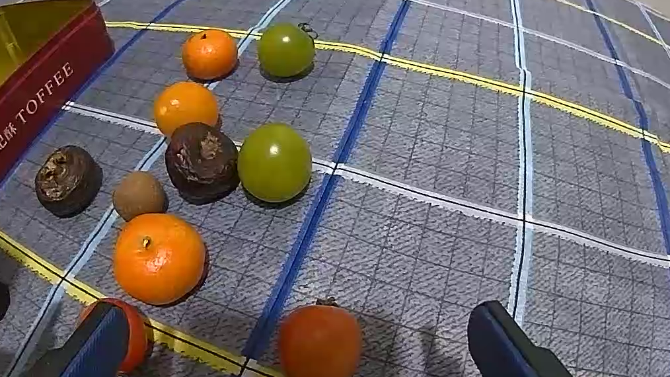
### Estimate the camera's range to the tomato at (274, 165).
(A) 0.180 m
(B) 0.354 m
A

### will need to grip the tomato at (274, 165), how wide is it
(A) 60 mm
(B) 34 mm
B

